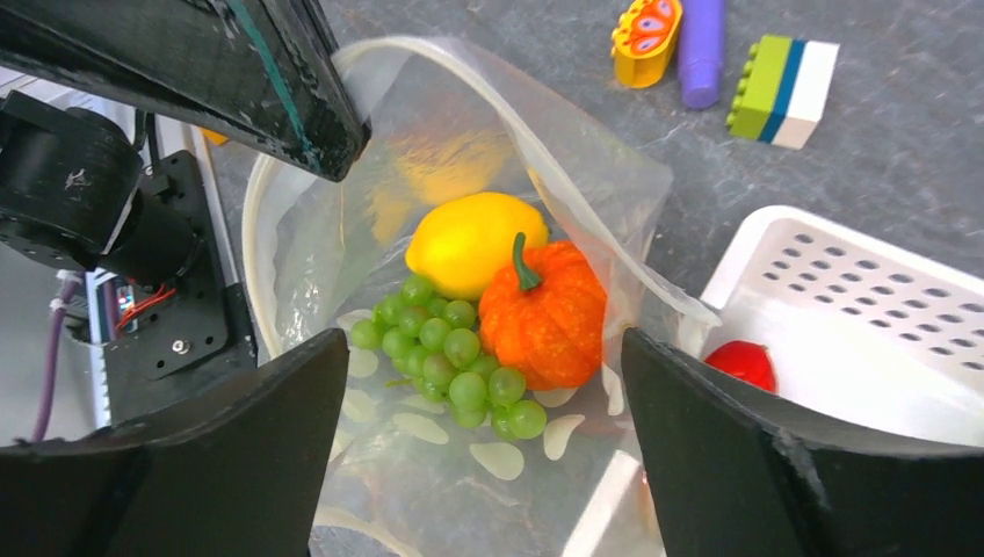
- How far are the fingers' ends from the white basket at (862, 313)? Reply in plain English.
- Around 24.2 centimetres, I'd say.
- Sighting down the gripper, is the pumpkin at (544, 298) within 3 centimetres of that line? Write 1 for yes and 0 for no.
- 0
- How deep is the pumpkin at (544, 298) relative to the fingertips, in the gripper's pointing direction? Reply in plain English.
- Roughly 6.9 centimetres.
